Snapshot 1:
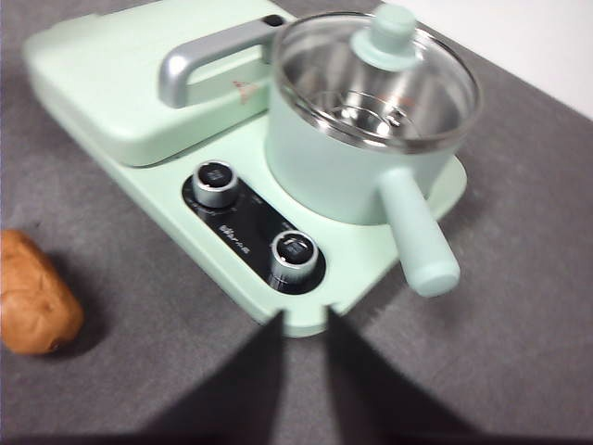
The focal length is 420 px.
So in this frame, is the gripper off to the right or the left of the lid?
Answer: left
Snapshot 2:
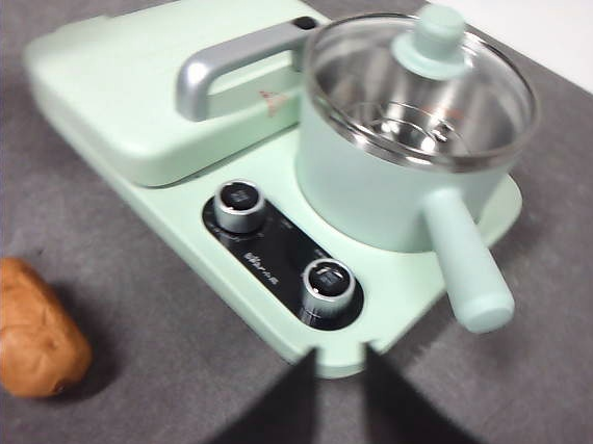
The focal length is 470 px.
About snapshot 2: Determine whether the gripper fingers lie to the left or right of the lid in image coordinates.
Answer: left
